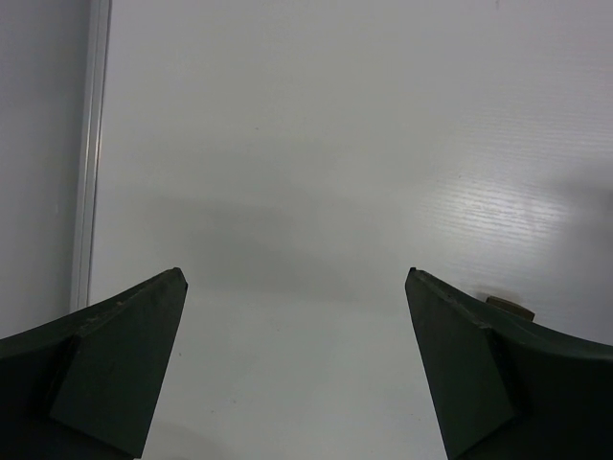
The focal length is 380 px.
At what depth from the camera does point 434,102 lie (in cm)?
29.6

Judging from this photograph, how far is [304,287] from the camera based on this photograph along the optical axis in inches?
13.08

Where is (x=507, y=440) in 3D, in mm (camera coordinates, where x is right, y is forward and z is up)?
(40, 75, -43)

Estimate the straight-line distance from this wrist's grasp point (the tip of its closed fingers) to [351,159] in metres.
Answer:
0.187

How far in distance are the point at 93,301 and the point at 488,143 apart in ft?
1.307

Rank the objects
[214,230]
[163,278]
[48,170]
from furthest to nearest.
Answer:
[48,170], [214,230], [163,278]

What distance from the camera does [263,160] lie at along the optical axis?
331mm

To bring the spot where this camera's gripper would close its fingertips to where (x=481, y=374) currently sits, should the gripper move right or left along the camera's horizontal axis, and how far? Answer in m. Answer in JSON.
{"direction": "right", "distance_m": 0.045}

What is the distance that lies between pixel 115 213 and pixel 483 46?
358 mm

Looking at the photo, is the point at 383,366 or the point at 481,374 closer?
the point at 481,374

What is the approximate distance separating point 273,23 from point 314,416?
349 millimetres

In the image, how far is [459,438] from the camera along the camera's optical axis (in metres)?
0.097

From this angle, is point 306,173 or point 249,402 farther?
point 249,402

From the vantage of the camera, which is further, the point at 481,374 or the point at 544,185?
the point at 544,185

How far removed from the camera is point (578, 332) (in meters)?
0.287

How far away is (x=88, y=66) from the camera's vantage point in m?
0.377

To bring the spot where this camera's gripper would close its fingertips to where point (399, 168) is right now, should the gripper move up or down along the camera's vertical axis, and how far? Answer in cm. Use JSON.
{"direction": "up", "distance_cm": 6.9}

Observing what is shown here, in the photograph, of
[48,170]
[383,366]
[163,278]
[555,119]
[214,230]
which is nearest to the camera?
[163,278]

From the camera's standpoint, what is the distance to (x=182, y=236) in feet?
1.162

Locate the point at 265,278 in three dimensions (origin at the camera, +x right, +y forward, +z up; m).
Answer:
(-0.040, 0.339, -0.043)

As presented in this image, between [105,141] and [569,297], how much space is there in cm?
43.0

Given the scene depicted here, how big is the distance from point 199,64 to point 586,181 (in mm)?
332

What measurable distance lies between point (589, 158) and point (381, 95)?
0.162 metres

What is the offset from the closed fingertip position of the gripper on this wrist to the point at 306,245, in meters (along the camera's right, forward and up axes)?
(0.003, 0.179, 0.005)

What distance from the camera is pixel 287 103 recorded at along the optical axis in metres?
0.322

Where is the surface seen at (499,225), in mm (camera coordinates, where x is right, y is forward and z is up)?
(149, 293, 4)

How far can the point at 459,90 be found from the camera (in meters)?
0.292
